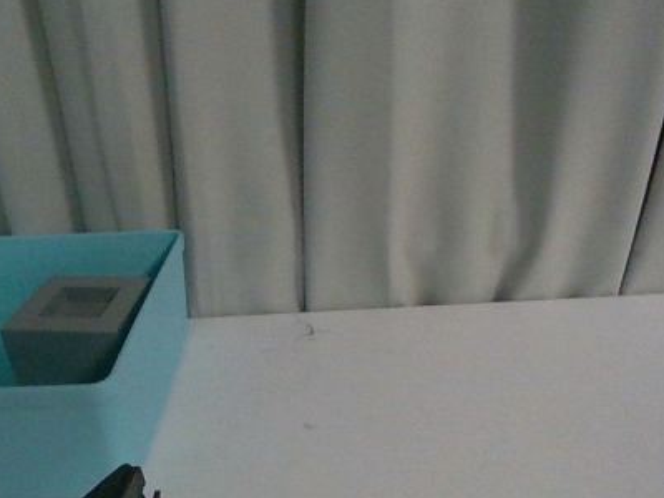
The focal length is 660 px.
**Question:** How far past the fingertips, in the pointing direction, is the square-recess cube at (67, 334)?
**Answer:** About 339 millimeters

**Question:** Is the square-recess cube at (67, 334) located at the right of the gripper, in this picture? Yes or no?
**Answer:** No

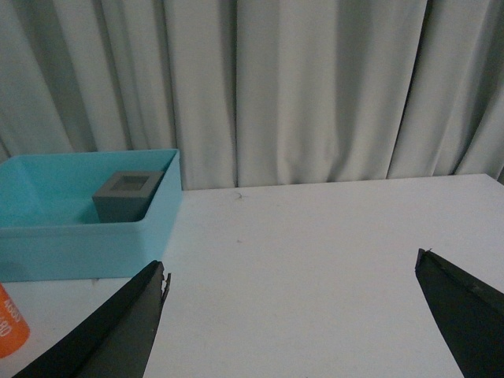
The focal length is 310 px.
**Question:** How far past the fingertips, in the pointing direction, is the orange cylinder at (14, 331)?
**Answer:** About 147 millimeters

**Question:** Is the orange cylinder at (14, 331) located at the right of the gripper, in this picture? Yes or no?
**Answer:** No

